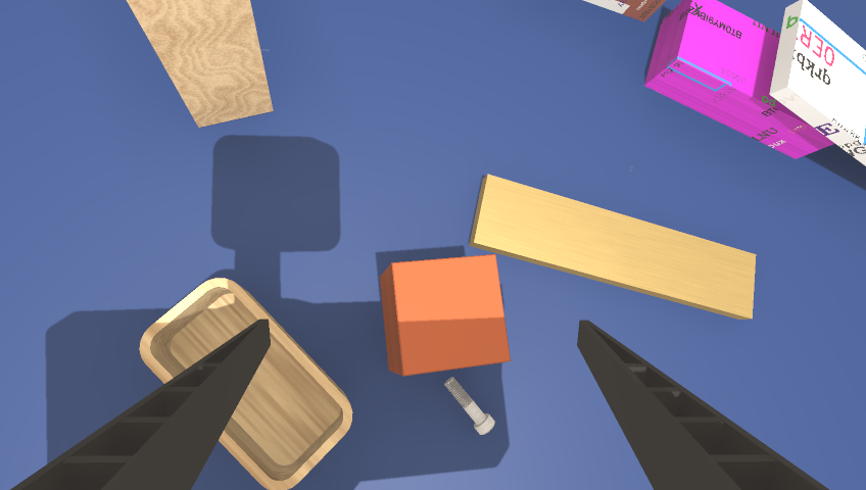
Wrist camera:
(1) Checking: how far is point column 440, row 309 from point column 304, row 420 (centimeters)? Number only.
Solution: 6.7
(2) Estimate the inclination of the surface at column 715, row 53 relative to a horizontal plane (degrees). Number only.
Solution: 0
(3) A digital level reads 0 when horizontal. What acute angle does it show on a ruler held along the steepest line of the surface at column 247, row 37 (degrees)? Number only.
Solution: 90
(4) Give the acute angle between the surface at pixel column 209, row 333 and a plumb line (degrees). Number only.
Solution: 90
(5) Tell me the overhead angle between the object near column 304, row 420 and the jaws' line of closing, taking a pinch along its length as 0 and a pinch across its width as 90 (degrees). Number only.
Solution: 45
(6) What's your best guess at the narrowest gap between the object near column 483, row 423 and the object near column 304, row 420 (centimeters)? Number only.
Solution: 3.7
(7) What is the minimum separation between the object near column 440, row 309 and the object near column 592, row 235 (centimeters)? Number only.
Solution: 1.0
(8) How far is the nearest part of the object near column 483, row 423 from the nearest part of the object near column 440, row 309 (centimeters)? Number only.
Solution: 0.5
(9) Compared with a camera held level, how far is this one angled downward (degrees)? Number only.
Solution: 73
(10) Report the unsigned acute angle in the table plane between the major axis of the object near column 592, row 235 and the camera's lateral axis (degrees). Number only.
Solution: 13
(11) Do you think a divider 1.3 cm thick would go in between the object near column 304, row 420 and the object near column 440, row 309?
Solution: Yes.
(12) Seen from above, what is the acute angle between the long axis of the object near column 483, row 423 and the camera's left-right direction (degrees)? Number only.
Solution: 49
